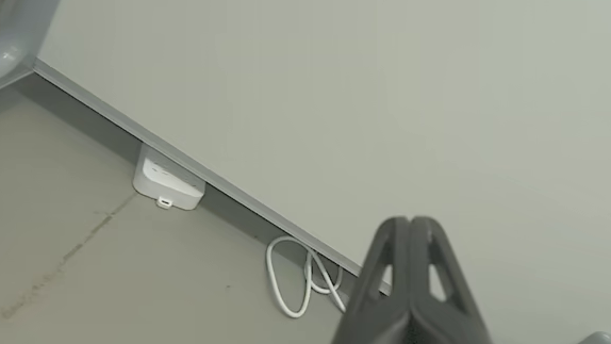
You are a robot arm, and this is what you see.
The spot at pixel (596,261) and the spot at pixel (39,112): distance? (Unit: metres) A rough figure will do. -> It comes to 0.83 metres.
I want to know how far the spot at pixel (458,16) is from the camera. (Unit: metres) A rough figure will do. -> Estimated at 0.60 metres.
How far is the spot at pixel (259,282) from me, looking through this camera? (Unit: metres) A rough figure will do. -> The camera is 0.80 metres from the spot at pixel (259,282).
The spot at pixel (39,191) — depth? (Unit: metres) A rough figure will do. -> 0.72 metres, roughly.
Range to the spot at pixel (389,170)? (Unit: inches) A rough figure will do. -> Somewhere near 28 inches.
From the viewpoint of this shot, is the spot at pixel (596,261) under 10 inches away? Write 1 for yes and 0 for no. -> 0
